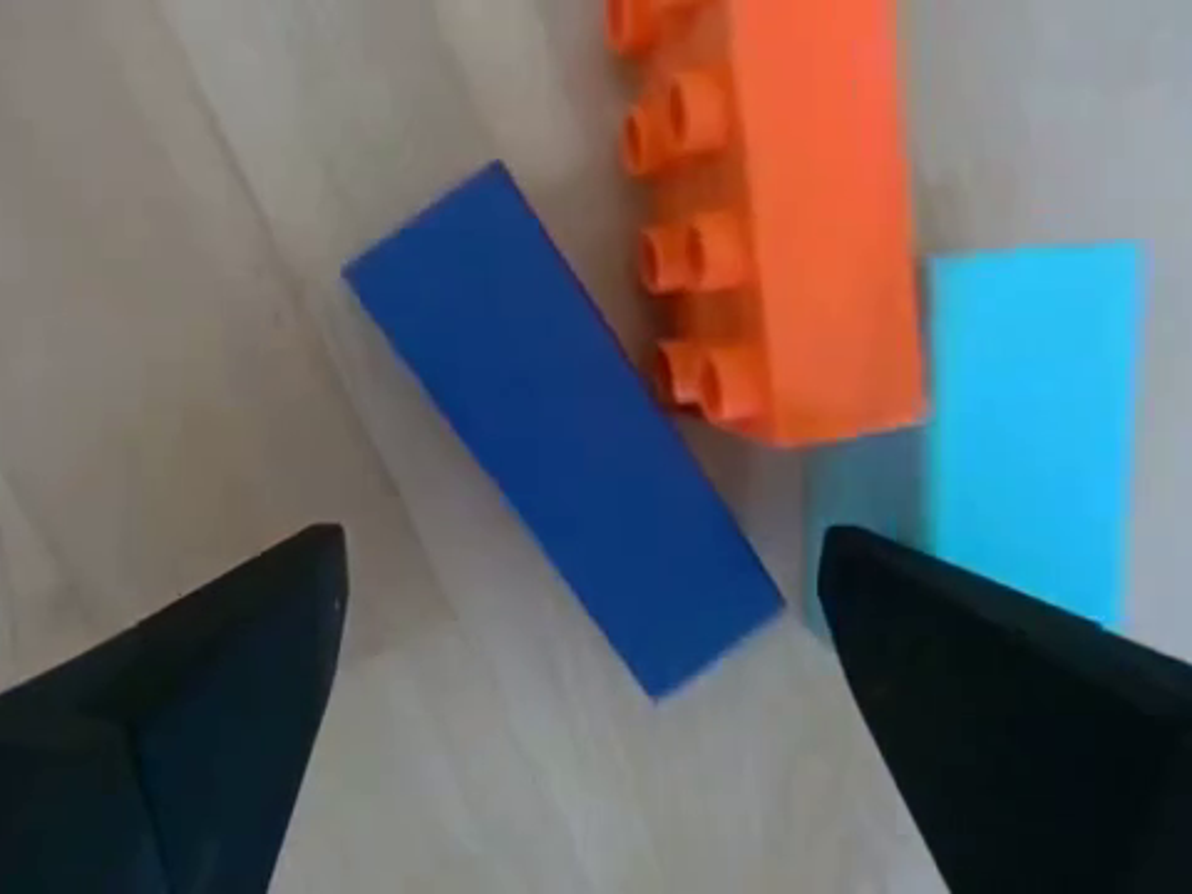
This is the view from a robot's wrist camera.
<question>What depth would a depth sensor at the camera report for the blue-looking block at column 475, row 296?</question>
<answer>10.1 cm.</answer>
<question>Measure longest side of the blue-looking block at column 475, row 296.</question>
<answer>7.5 cm.</answer>
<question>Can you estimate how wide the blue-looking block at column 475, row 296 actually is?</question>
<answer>2.4 cm.</answer>
